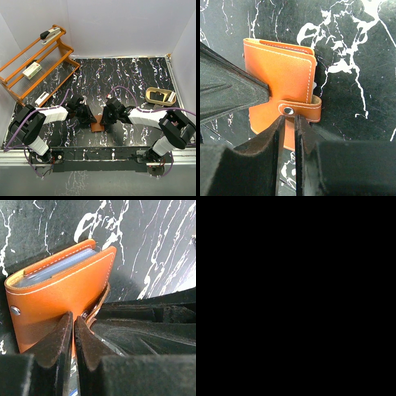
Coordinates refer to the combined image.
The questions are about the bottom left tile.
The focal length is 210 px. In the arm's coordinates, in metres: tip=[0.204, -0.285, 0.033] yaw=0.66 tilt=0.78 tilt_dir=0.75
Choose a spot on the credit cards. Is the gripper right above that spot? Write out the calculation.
Credit cards: at (57, 268)
Spot straight below the gripper: (54, 304)
Offset right in the image: about -0.002 m
Offset up in the image: about 0.040 m
Image right, in the arm's axes = (cos(yaw), sin(yaw)) = (cos(0.66), sin(0.66)) = (0.790, 0.613)
Image up, in the arm's axes = (-sin(yaw), cos(yaw)) = (-0.613, 0.790)
Move = offset right * image right + offset up * image up = -0.002 * (0.790, 0.613) + 0.040 * (-0.613, 0.790) = (-0.026, 0.030) m
Target = tip + move = (0.204, -0.285) + (-0.026, 0.030) = (0.178, -0.255) m
Length of the move = sqrt((-0.026)^2 + 0.030^2) = 0.040 m
Lined up (within 0.02 m)? 0.040 >= 0.02, so no
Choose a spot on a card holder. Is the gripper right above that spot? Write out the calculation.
Card holder: at (62, 288)
Spot straight below the gripper: (54, 304)
Offset right in the image: about -0.006 m, after correcting for the viewing angle (in raw pixels, the point is right of the landing spot)
Offset up in the image: about 0.033 m
Image right, in the arm's axes = (cos(yaw), sin(yaw)) = (cos(0.66), sin(0.66)) = (0.790, 0.613)
Image up, in the arm's axes = (-sin(yaw), cos(yaw)) = (-0.613, 0.790)
Move = offset right * image right + offset up * image up = -0.006 * (0.790, 0.613) + 0.033 * (-0.613, 0.790) = (-0.025, 0.022) m
Target = tip + move = (0.204, -0.285) + (-0.025, 0.022) = (0.179, -0.263) m
Length of the move = sqrt((-0.025)^2 + 0.022^2) = 0.033 m
Lined up (within 0.02 m)? 0.033 >= 0.02, so no
